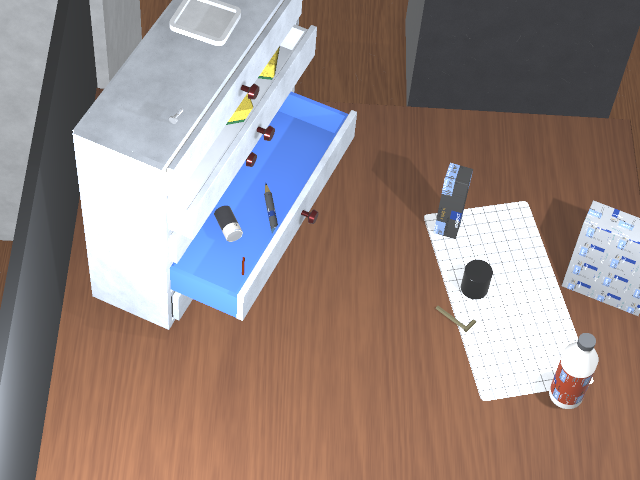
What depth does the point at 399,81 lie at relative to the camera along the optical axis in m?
4.295

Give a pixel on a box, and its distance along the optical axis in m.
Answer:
(453, 200), 2.726 m

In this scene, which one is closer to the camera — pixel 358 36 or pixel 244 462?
pixel 244 462

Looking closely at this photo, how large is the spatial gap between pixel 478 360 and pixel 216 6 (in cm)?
79.8

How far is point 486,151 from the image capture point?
2.953 metres

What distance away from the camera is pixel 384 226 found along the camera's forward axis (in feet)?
9.271

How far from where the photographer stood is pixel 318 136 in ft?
9.223

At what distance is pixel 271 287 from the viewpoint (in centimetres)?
272.6

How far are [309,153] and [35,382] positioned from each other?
0.714 metres

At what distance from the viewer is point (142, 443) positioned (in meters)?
2.519

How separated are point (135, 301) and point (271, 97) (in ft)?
1.481

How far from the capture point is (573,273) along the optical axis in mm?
2723

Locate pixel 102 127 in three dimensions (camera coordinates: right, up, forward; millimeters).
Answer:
(-349, 181, 2323)

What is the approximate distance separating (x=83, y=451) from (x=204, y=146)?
0.574 meters

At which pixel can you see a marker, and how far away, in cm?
(270, 208), 268.4 cm

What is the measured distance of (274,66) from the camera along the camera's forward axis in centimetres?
261.6

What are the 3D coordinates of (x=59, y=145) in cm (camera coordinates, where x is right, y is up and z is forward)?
(-45.5, 16.5, 252.6)

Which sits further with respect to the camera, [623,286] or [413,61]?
[413,61]

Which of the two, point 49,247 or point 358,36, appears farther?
point 358,36
